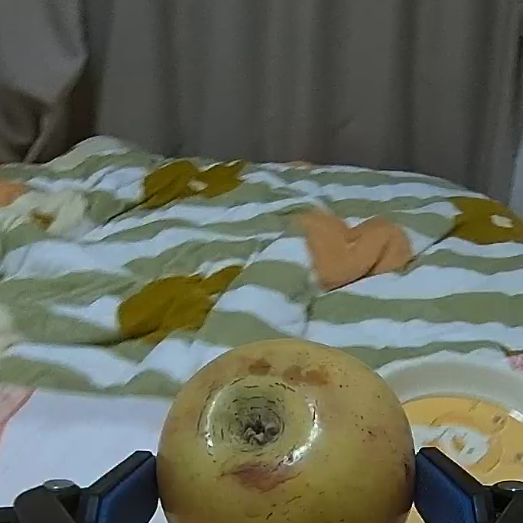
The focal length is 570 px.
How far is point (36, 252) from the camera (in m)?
0.919
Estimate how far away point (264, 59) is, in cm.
131.9
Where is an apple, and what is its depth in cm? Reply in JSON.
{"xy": [284, 465], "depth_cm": 12.0}
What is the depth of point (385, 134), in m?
1.471
